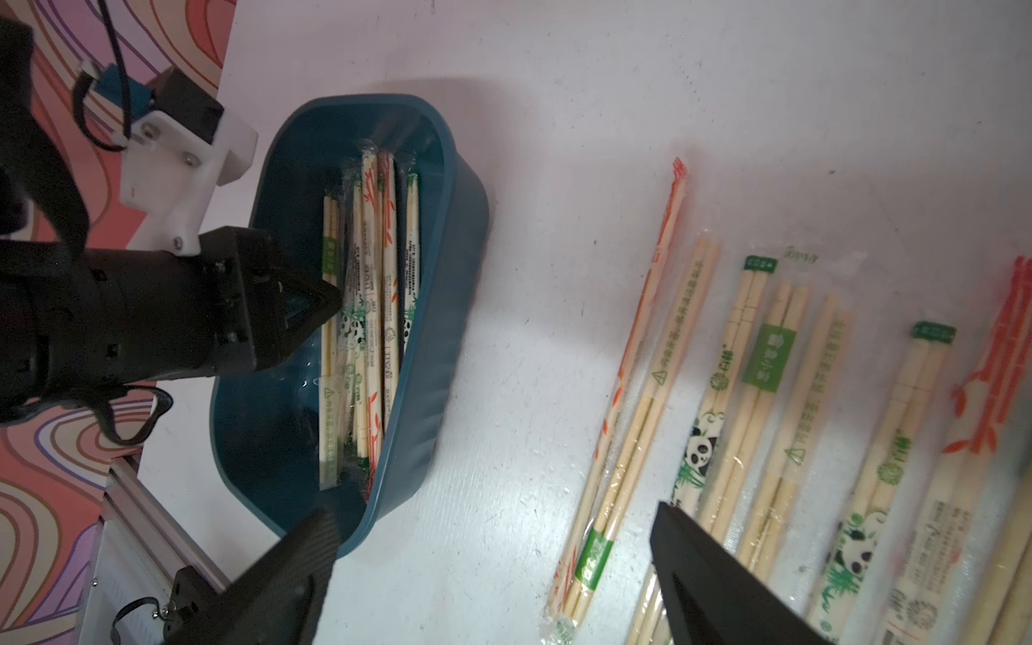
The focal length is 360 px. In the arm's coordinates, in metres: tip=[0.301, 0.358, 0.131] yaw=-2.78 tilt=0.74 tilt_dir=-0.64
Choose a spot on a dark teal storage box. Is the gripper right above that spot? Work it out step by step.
Dark teal storage box: pixel (266, 404)
Where the gripper would land: (591, 456)
Error right in the image ~ -0.256 m
Error up in the image ~ 0.016 m
Image right, in the arm's axes = (cos(yaw), sin(yaw)) = (cos(-2.78), sin(-2.78)) = (-0.935, -0.354)
Image up, in the arm's axes = (-sin(yaw), cos(yaw)) = (0.354, -0.935)
Move = error right * image right + error up * image up = -0.256 * (-0.935, -0.354) + 0.016 * (0.354, -0.935) = (0.245, 0.076) m
New position = tip + move = (0.301, 0.358) + (0.245, 0.076) = (0.546, 0.434) m
Distance to move = sqrt(0.245**2 + 0.076**2) = 0.257 m
Lined up (within 0.02 m)? 0.257 >= 0.02, so no
